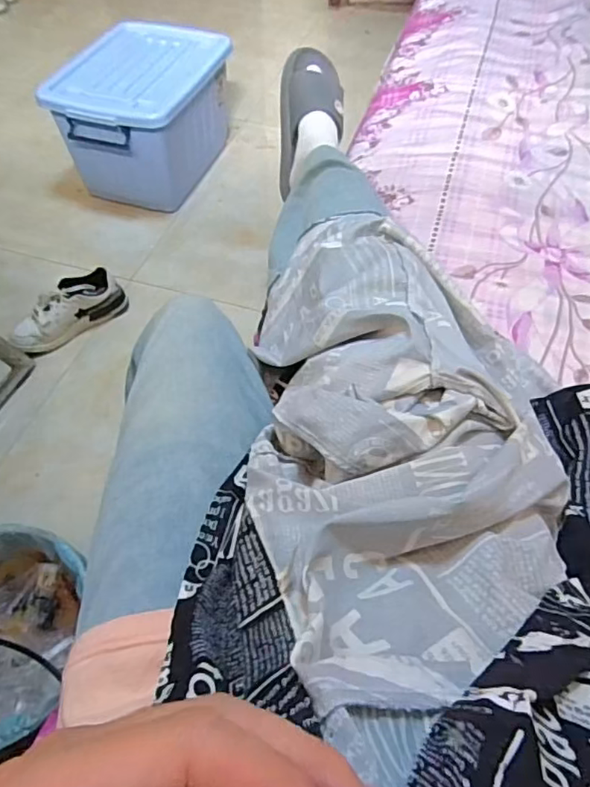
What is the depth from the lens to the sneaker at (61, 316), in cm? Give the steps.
Edge pixels: (10, 341), (119, 283)
Real size parallel to the image plane ~ 27.7 cm
Apparent size = sqrt((119 - 10)**2 + (341 - 283)**2) = 123 px
Focal length ~ 560 px
Depth = focal length * real size / apparent size = 560 * 27.7 / 123 = 126.1 cm
